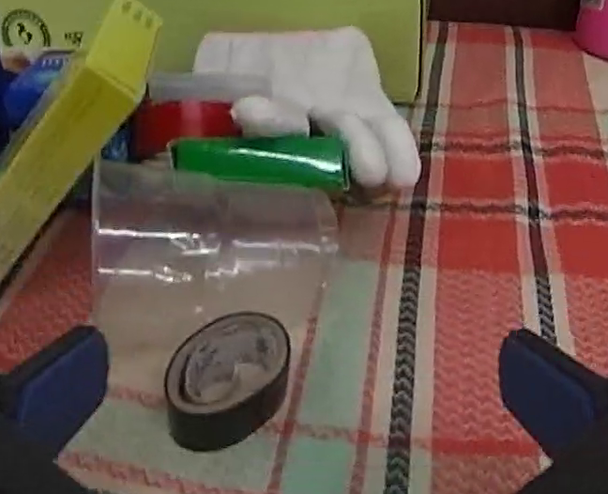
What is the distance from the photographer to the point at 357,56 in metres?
0.314

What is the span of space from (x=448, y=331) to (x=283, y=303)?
0.060 meters

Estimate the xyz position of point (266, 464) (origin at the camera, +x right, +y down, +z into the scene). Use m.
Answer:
(-0.011, 0.063, 0.196)

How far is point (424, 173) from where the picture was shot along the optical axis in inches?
12.62

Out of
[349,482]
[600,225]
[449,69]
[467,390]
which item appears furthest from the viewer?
[449,69]

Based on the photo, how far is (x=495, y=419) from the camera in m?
0.207

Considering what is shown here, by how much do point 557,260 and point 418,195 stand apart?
0.070 metres

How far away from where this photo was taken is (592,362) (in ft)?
0.732

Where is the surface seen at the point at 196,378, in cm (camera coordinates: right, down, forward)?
(-3.1, 3.8, 20.0)

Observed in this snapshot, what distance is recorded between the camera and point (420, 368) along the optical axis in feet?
0.743

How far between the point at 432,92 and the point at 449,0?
0.138 meters

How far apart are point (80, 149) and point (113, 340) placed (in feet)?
0.230

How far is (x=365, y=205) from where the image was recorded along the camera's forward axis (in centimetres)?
30.1

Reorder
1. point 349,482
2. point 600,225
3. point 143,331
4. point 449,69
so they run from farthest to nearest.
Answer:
1. point 449,69
2. point 600,225
3. point 143,331
4. point 349,482

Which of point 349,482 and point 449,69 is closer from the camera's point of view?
point 349,482

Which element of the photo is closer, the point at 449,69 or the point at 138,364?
the point at 138,364

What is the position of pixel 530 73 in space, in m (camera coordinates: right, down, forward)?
(0.135, -0.101, 0.391)

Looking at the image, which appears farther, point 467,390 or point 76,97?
point 467,390

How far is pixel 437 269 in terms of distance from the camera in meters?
0.266

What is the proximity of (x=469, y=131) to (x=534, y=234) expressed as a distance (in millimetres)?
85

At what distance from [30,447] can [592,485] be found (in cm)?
6.2

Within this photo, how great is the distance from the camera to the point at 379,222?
0.293 meters

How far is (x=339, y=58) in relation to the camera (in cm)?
31.6
